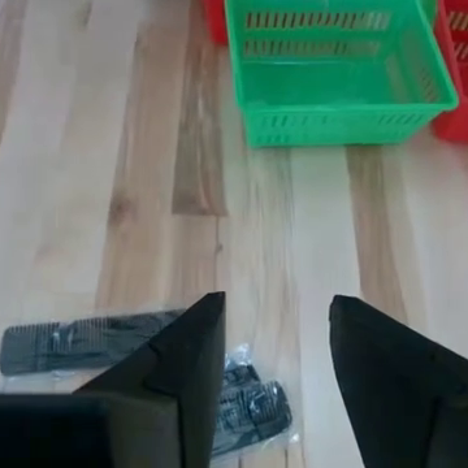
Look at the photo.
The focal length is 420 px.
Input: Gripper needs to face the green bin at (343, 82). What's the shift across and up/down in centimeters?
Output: right: 7.8 cm, up: 5.2 cm
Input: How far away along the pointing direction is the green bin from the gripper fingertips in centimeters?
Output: 28.6 cm
